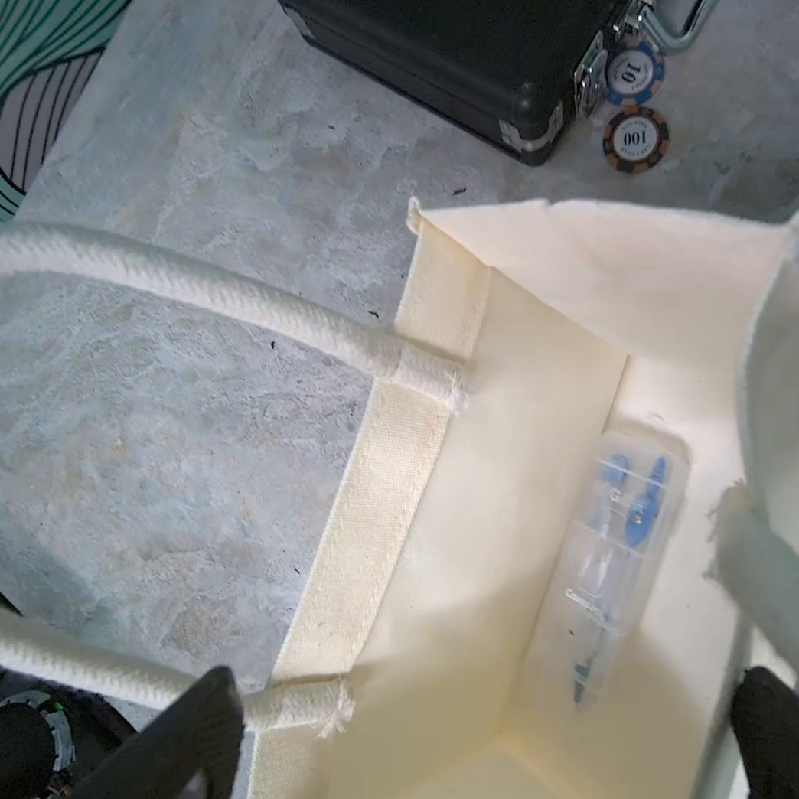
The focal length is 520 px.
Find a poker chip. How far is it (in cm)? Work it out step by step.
Pixel: (634, 143)
Edges: (602, 140), (668, 140)
Apparent size = 668 - 602 = 66 px
Real size: about 4.1 cm
Depth = focal length * real size / apparent size = 520 * 4.1 / 66 = 32.3 cm
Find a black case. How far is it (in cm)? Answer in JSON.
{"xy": [481, 31], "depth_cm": 29.0}
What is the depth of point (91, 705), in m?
0.365
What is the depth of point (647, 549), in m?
0.252
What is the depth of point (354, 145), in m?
0.362
